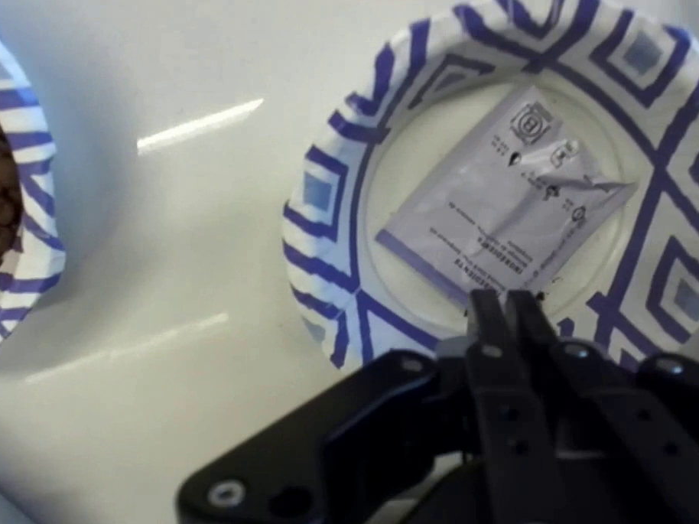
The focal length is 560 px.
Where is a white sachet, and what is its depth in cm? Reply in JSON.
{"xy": [490, 199], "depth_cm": 20.1}
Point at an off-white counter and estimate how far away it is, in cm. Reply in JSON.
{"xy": [203, 230], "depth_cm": 20.7}
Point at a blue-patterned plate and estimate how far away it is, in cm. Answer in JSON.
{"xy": [322, 192], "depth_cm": 17.1}
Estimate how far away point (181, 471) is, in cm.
25.7
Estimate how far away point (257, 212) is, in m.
0.205
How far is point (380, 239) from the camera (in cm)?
20.9
